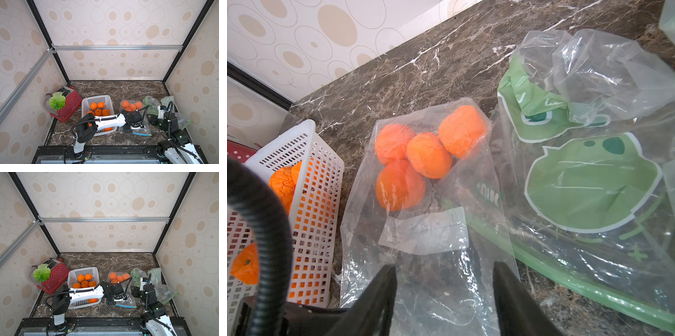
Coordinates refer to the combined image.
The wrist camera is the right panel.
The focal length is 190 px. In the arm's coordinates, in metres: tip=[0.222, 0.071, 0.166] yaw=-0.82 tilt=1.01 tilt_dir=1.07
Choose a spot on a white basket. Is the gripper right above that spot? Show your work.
White basket: at (311, 134)
Spot straight below the gripper: (505, 271)
Gap right in the picture ~ -0.300 m
Gap up in the picture ~ 0.203 m
Picture right, in the arm's axes = (cos(yaw), sin(yaw)) = (cos(-0.82), sin(-0.82)) = (0.682, -0.731)
Picture up, in the arm's axes = (-sin(yaw), cos(yaw)) = (0.731, 0.682)
Move = gap right * picture right + gap up * picture up = -0.300 * (0.682, -0.731) + 0.203 * (0.731, 0.682) = (-0.056, 0.358) m
New position = tip + move = (0.222, 0.071) + (-0.056, 0.358) = (0.166, 0.429) m
Distance to move = sqrt((-0.056)**2 + 0.358**2) = 0.362 m
Lined up (within 0.02 m)? 0.362 >= 0.02, so no
